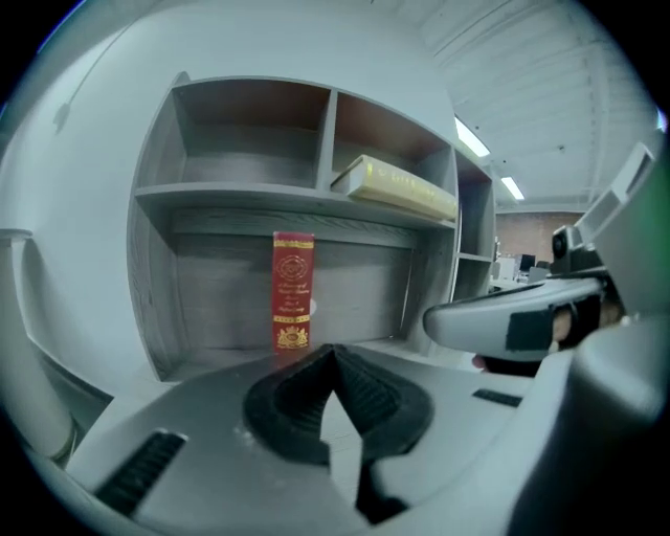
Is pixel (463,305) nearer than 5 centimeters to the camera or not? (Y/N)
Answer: N
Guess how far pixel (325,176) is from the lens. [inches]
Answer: 8.3 inches.
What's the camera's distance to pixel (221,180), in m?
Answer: Pixel (221,180) sits about 0.267 meters away.
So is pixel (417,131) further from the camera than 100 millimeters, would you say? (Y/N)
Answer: Y
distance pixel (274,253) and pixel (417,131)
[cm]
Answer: Close to 39.1 centimeters.
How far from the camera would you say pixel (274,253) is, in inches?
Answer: I'd estimate 7.1 inches.
